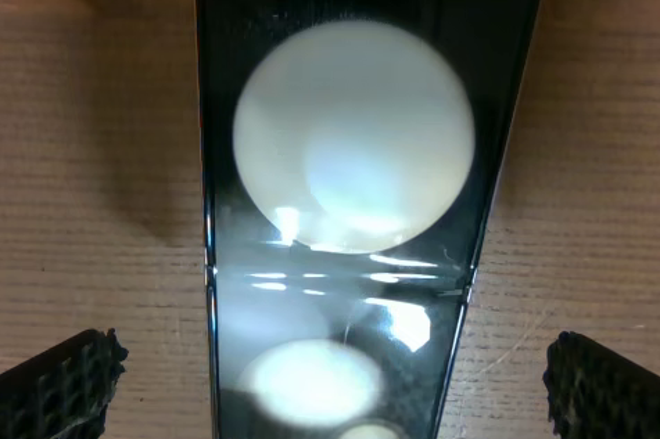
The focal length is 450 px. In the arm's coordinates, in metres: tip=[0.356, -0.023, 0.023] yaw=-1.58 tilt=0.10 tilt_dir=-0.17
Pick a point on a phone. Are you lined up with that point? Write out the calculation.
Phone: at (365, 42)
Spot straight below the gripper: (330, 293)
Offset right in the picture: about 0.006 m
Offset up in the picture: about 0.063 m
Picture right, in the arm's axes = (cos(yaw), sin(yaw)) = (cos(-1.58), sin(-1.58)) = (-0.009, -1.000)
Picture up, in the arm's axes = (-sin(yaw), cos(yaw)) = (1.000, -0.009)
Move = offset right * picture right + offset up * picture up = 0.006 * (-0.009, -1.000) + 0.063 * (1.000, -0.009) = (0.063, -0.007) m
Target = tip + move = (0.356, -0.023) + (0.063, -0.007) = (0.419, -0.030) m
Distance to move = sqrt(0.063^2 + (-0.007)^2) = 0.063 m
Lined up (within 0.02 m)? 0.063 >= 0.02, so no
